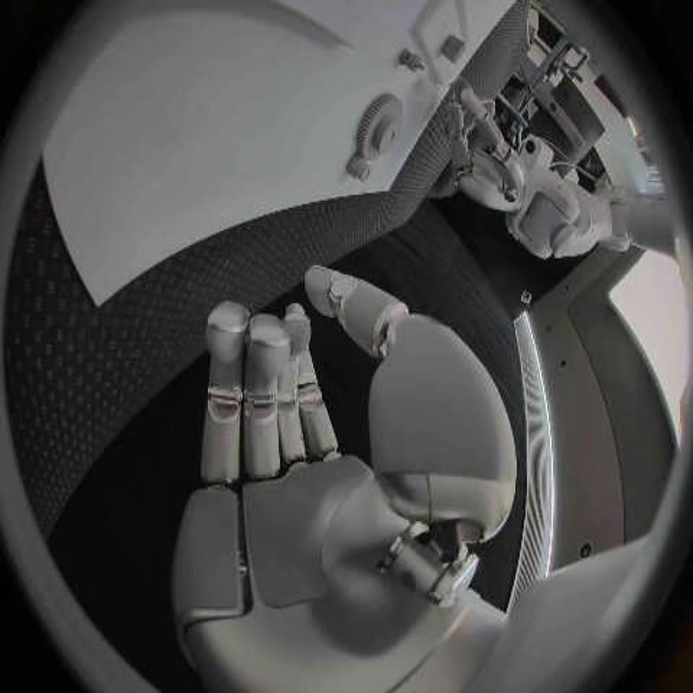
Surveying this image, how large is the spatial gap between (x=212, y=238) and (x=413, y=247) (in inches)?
79.54

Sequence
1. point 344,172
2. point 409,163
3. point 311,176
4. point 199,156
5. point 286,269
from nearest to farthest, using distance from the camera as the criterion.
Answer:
1. point 199,156
2. point 311,176
3. point 344,172
4. point 286,269
5. point 409,163

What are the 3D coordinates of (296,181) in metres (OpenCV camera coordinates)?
(-0.036, -0.110, 0.138)

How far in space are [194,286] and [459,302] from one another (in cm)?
204.1

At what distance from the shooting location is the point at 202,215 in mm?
92

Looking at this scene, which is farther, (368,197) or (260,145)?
(368,197)

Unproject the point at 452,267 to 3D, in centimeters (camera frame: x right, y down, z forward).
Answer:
(120.3, -66.9, 182.7)

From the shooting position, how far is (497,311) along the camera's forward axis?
175.5 cm

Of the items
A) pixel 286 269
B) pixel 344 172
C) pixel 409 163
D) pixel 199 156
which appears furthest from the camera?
pixel 409 163

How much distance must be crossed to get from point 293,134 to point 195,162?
2.66 inches

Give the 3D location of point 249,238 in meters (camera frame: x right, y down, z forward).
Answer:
(-0.078, -0.073, 0.146)

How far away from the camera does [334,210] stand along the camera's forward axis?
22.6 cm

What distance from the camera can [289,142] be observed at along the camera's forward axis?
0.335ft

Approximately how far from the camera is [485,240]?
1887 millimetres

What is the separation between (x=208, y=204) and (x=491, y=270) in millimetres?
2709

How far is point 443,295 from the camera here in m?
1.66

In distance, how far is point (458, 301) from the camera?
1.68m

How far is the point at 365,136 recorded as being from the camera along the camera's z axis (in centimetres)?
13.7

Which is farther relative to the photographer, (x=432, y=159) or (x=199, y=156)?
(x=432, y=159)

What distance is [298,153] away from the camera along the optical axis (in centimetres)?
11.6

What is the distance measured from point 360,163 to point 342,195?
51 mm

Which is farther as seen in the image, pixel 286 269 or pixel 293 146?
pixel 286 269

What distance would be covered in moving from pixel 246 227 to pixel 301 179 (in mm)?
56
